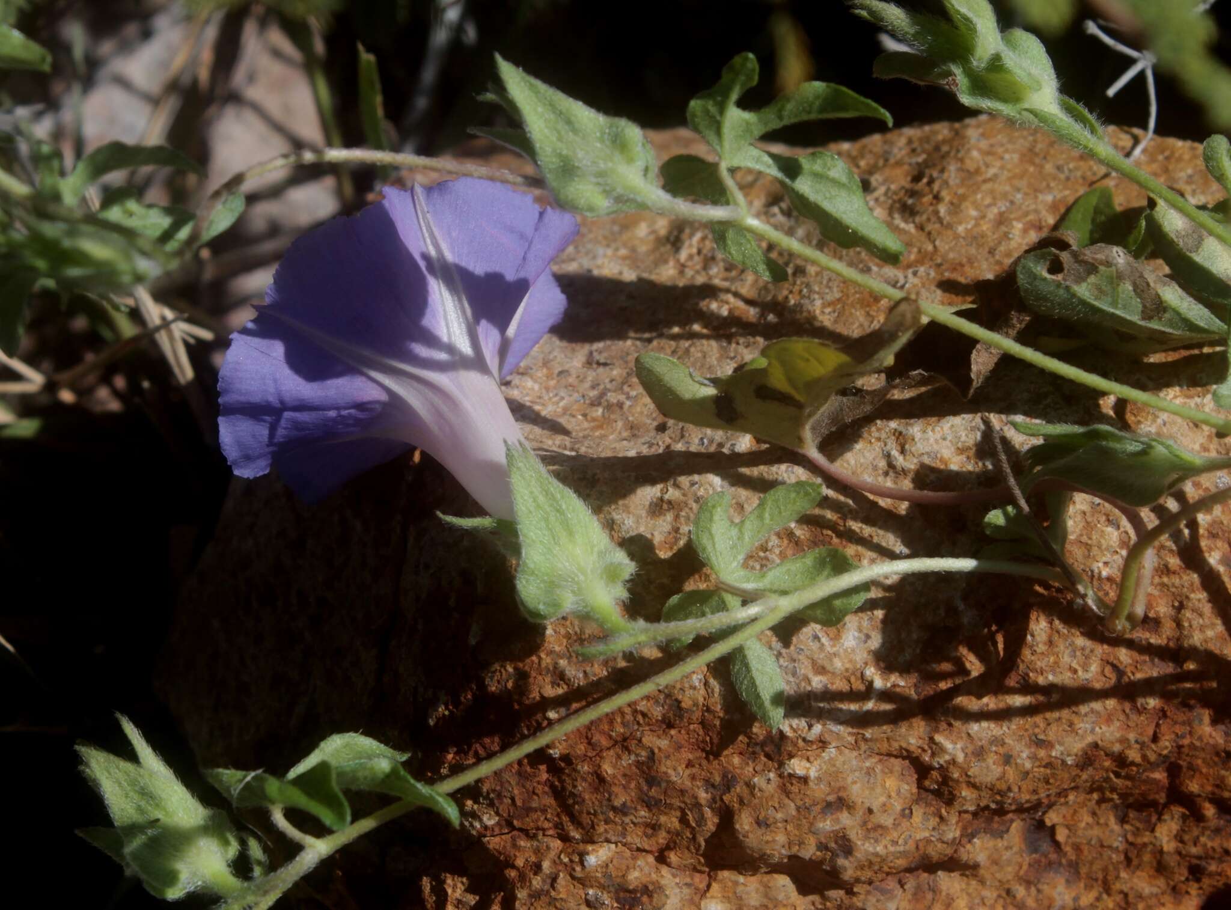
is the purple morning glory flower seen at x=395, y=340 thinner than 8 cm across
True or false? true
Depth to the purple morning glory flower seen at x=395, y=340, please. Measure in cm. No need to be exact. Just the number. 14
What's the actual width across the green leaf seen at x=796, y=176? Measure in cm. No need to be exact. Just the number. 2
